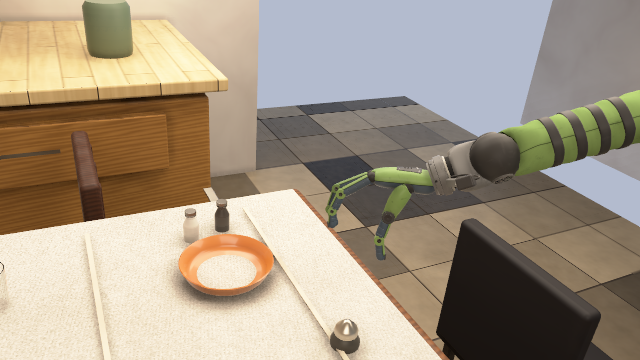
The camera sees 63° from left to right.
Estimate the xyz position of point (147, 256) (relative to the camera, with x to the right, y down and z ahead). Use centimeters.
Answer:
(-38.3, 17.0, 116.2)

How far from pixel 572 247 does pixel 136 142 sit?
7.505ft

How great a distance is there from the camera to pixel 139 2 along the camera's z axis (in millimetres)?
2620

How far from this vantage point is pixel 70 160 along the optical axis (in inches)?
70.96

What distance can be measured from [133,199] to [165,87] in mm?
486

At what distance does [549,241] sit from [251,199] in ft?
6.749

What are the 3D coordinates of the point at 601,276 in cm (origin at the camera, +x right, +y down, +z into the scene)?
(140.1, 48.0, 260.6)

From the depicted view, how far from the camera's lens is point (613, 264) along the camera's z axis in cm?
271.0

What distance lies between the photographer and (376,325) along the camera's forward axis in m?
1.021

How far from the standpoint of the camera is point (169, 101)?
190.8cm

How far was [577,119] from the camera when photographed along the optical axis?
78.0 cm

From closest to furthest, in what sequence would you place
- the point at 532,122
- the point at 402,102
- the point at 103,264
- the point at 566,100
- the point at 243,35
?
the point at 532,122 < the point at 103,264 < the point at 243,35 < the point at 566,100 < the point at 402,102

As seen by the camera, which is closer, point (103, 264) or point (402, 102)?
point (103, 264)

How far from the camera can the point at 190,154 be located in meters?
2.035

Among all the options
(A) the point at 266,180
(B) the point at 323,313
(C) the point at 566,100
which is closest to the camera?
(B) the point at 323,313

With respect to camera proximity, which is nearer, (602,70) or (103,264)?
(103,264)

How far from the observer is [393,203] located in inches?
32.45

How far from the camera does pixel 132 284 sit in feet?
3.527

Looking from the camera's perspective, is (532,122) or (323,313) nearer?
(532,122)

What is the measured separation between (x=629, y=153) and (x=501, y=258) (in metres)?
3.058

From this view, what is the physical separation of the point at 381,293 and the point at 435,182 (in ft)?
1.247

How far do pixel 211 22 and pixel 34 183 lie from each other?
1.401 m

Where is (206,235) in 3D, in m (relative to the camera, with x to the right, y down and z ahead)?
(-0.272, 0.133, 1.253)
